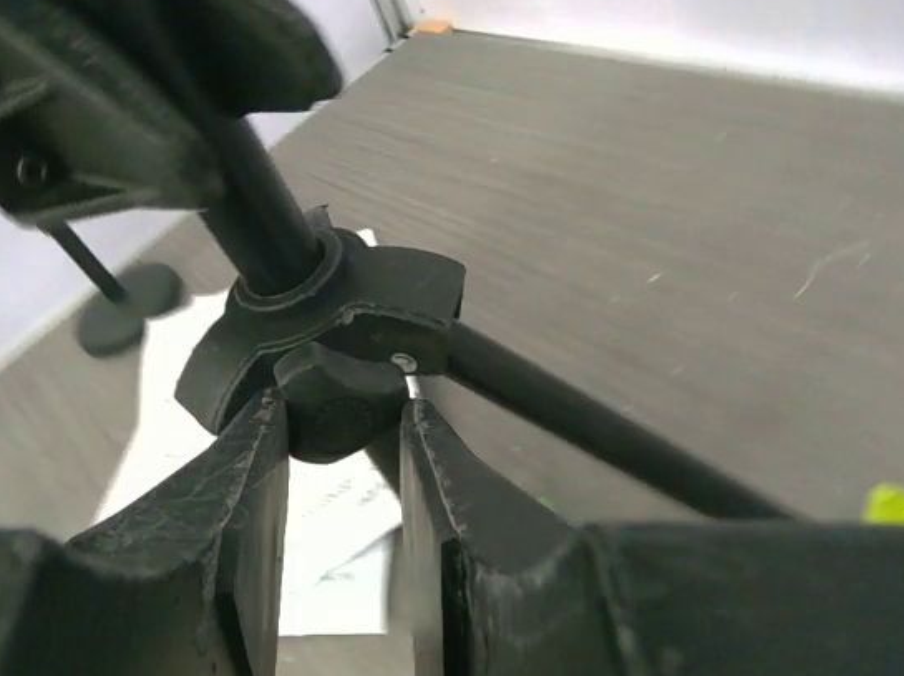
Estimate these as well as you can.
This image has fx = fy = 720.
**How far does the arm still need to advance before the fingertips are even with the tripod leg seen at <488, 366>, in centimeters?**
That'd be 1.5 cm.

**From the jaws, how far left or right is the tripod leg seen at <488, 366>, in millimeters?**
My estimate is 32 mm to the right.

